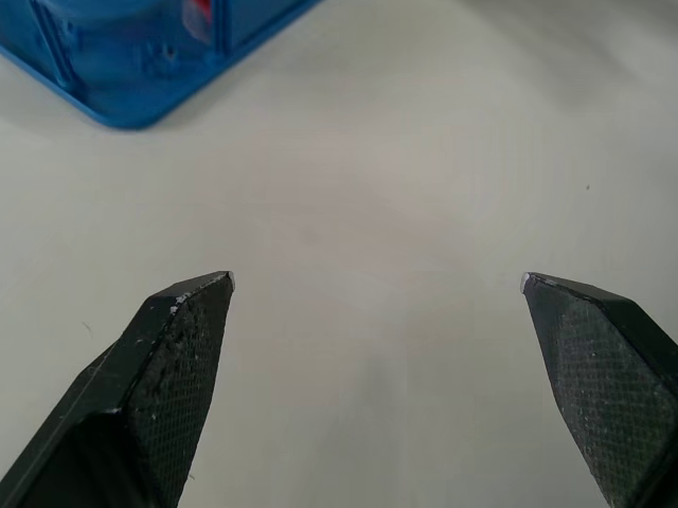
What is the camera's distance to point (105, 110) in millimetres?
150

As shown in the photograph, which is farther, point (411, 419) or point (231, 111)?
point (231, 111)

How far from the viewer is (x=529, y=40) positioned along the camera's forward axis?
237 millimetres

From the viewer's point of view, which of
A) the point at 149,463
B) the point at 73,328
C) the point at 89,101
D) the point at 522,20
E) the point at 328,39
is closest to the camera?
the point at 149,463

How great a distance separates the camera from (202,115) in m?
0.164

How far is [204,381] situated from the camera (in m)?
0.081

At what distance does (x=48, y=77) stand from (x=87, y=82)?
0.55 inches

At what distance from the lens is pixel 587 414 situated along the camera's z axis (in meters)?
0.076

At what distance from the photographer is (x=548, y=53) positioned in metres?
0.235

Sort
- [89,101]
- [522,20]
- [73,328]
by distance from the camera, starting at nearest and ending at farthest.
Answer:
[73,328] → [89,101] → [522,20]

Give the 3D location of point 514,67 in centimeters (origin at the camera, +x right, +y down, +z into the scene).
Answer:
(9.4, -10.2, 22.2)

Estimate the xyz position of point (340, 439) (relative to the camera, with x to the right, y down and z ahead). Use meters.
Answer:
(0.000, 0.052, 0.117)

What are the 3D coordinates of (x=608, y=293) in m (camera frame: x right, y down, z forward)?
(0.051, 0.007, 0.078)

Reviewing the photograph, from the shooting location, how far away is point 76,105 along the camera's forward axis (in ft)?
0.494

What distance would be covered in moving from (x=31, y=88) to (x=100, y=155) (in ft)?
0.131

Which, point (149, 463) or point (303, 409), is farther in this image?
point (303, 409)

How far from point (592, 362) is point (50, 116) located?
18.1 centimetres

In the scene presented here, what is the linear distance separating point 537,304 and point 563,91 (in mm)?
179

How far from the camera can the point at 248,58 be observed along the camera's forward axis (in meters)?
0.183

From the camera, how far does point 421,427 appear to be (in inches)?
4.87

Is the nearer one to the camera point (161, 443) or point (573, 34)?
point (161, 443)

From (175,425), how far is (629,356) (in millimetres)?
73

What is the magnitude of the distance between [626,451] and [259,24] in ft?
0.622
